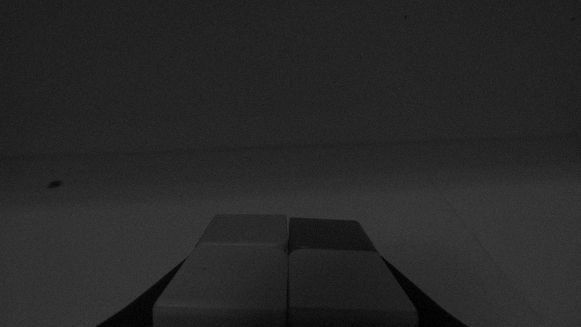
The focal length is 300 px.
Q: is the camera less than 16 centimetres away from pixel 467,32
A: No
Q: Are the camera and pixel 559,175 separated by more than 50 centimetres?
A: No
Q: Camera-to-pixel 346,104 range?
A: 24.3 centimetres
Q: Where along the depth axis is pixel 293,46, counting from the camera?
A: 21.5 centimetres
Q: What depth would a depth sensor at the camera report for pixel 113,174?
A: 23.2 centimetres
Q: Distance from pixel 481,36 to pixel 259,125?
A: 18.6 centimetres
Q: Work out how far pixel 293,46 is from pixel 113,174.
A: 16.9 centimetres
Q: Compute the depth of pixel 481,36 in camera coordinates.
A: 22.7 centimetres
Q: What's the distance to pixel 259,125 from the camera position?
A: 24.5 centimetres
